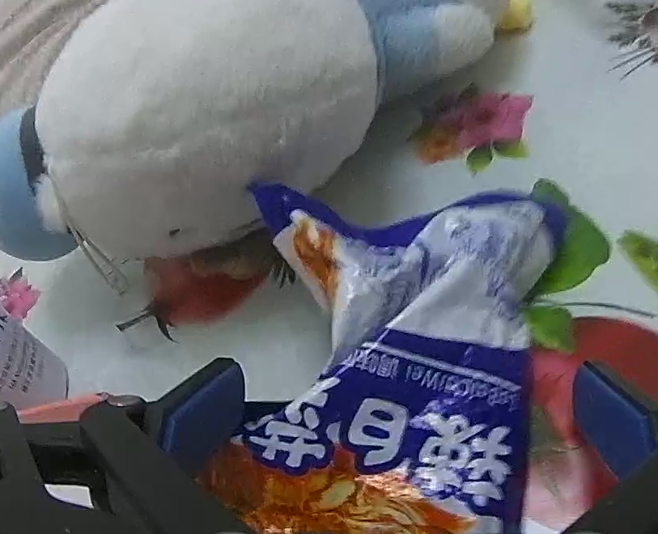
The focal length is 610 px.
Camera distance of the spot at pixel [550, 523]?
14.0 centimeters.

Tell me the distance from the viewpoint to the spot at pixel [383, 512].
13.4 centimeters.

What's the z-distance of the spot at pixel [228, 461] from the camera?
13.9 centimeters.

I want the one farther from the camera, the spot at pixel [441, 267] or the spot at pixel [583, 36].
The spot at pixel [583, 36].

Checking: how far is the spot at pixel [152, 27] from my camera right now?
18.0 centimeters.

How far is the spot at pixel [181, 80] from where the picture was taken?
17.4 centimeters.

